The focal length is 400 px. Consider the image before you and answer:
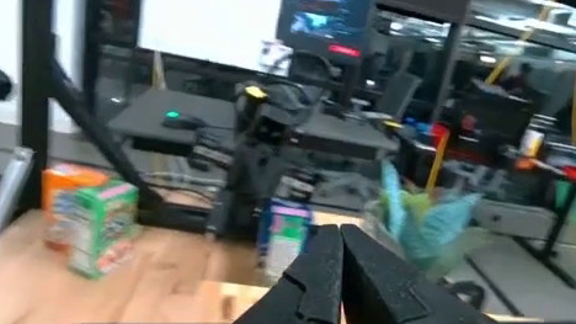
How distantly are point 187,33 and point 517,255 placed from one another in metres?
3.25

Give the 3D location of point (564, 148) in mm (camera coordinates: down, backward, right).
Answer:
(-94, -2678, 1921)

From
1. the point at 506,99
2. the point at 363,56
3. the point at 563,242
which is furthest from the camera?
the point at 563,242

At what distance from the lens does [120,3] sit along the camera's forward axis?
3337 millimetres

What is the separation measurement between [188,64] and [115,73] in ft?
2.13

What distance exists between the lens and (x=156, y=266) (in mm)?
624

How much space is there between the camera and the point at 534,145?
2564 millimetres

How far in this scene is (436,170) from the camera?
2.50 meters

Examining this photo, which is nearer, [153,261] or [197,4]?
[153,261]

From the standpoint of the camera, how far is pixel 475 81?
225.7cm

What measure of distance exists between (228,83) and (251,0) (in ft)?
2.25

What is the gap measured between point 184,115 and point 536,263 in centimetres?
310.1

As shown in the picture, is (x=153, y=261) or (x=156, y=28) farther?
(x=156, y=28)

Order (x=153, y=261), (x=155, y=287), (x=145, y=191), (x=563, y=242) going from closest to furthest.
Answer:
(x=155, y=287), (x=153, y=261), (x=145, y=191), (x=563, y=242)

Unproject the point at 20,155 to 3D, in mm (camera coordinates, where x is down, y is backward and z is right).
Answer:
(-10, -679, -445)

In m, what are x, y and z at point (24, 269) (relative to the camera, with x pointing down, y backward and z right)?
(0.148, -0.559, -0.364)

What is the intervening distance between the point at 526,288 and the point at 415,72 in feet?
6.73

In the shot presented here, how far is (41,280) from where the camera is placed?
54.4cm

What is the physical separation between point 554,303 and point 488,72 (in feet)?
7.01

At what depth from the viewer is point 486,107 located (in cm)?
228.0

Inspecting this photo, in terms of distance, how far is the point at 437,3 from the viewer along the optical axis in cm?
339.7

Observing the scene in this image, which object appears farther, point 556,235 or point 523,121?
point 556,235

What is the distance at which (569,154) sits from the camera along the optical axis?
2.69 m
